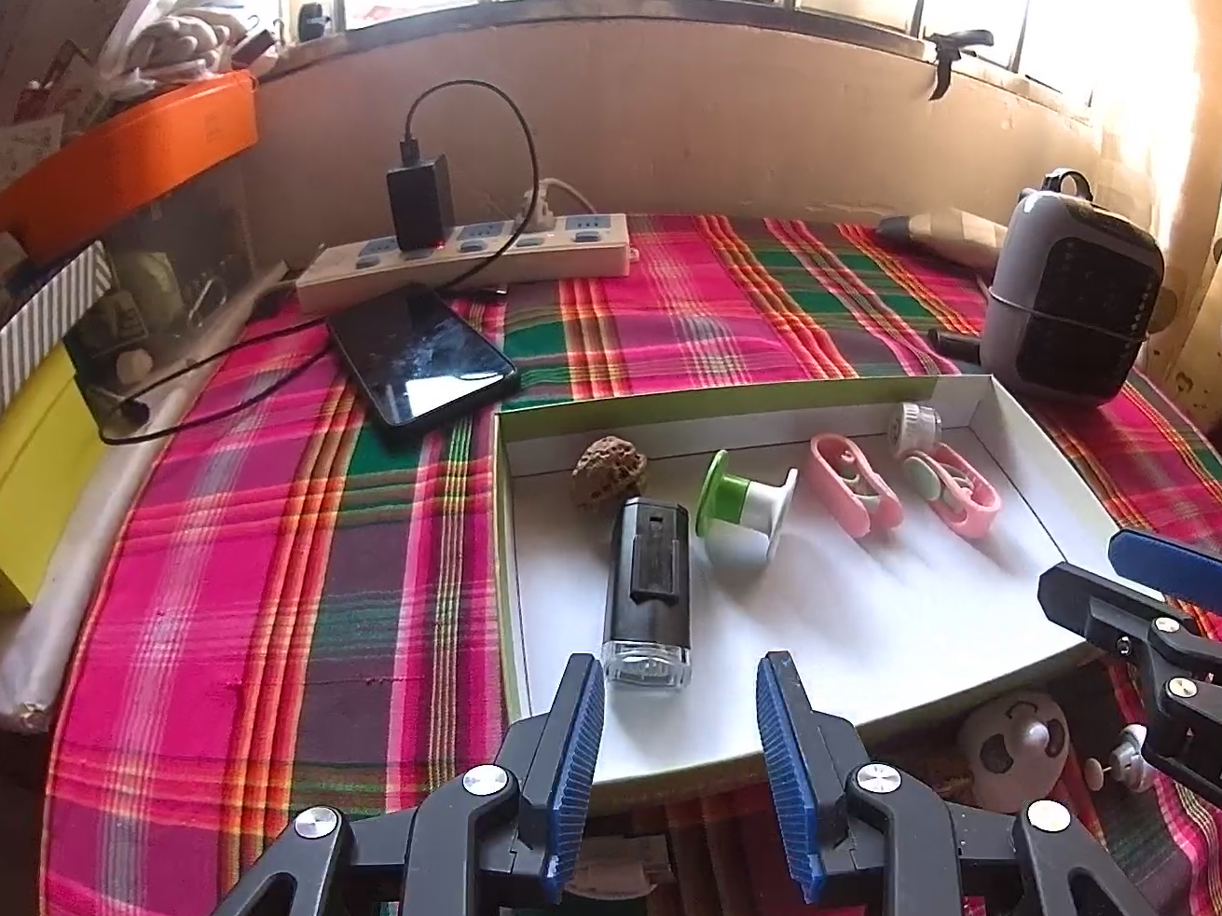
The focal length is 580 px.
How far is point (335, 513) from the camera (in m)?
0.219
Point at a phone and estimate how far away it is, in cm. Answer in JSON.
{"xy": [417, 359], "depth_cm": 28.2}
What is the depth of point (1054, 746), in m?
0.147
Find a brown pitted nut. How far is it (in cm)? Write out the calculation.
Pixel: (609, 472)
Endpoints: (571, 483), (644, 457)
Size in pixels = √((644 - 571)² + (483 - 457)²) = 77 px
Physical size ≈ 2.9 cm
Distance from the camera = focal length × physical size / size in pixels = 580 × 2.9 / 77 = 21.8 cm
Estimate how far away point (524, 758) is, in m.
0.083
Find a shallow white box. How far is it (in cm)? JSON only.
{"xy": [909, 623], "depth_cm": 19.9}
